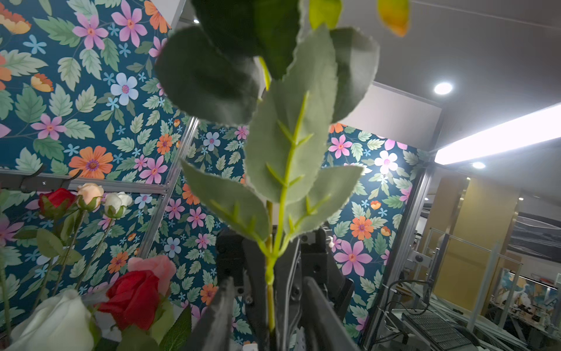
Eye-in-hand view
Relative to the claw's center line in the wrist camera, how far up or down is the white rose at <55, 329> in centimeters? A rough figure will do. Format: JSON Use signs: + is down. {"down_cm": 9}
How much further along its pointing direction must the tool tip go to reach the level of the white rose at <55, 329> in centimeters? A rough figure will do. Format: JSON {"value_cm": 3}
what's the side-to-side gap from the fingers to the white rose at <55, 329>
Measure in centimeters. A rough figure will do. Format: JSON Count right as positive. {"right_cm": -18}
